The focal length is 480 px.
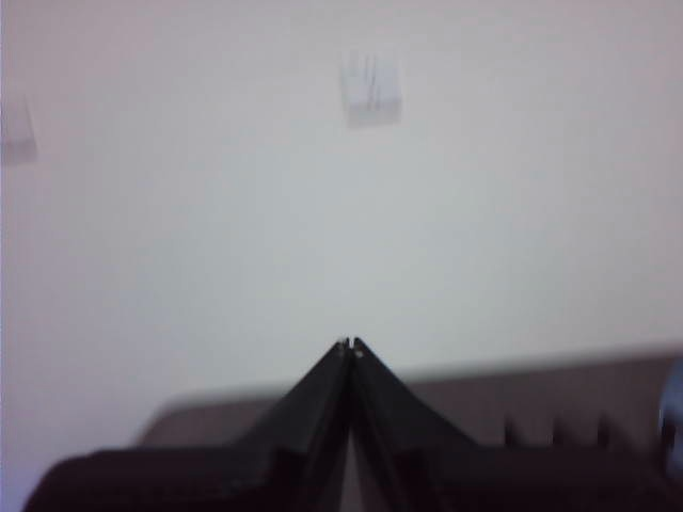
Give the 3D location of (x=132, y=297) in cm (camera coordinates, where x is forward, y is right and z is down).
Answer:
(80.0, -35.6, 6.7)

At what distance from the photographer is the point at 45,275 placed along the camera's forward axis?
0.79m

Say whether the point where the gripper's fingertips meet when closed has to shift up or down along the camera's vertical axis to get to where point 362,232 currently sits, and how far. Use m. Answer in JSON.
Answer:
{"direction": "up", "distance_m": 0.067}

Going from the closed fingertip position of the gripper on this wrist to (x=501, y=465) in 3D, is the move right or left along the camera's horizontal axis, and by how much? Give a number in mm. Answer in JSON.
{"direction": "right", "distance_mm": 17}

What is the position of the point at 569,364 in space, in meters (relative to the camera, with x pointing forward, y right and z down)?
(0.816, 0.368, 0.181)

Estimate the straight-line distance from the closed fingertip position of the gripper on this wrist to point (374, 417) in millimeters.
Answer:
43

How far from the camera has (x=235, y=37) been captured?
715 millimetres

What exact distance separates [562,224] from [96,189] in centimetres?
74.4

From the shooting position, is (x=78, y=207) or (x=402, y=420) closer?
(x=402, y=420)

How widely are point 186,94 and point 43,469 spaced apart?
69.5 cm

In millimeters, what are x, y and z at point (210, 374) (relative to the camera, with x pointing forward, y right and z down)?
(834, -238, 203)

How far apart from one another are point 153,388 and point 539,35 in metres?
0.84

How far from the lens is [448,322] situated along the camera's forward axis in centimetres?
82.9

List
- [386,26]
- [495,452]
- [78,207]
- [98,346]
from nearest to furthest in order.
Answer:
1. [495,452]
2. [386,26]
3. [78,207]
4. [98,346]

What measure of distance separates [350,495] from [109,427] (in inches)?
20.04

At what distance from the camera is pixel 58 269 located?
784 millimetres

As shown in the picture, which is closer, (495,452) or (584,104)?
(495,452)

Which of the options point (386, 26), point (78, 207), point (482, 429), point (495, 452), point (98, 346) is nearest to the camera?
point (495, 452)

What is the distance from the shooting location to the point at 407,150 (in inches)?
29.81

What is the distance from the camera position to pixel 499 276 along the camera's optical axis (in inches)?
32.08

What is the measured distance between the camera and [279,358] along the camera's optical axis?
835mm

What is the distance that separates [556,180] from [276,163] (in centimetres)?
44.4

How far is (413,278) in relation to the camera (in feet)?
2.65

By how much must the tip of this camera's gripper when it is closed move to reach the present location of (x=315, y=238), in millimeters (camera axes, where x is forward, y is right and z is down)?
(654, -56, -57)

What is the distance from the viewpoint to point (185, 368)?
32.67 inches

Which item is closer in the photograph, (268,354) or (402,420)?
(402,420)

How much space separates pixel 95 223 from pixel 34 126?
0.543 ft
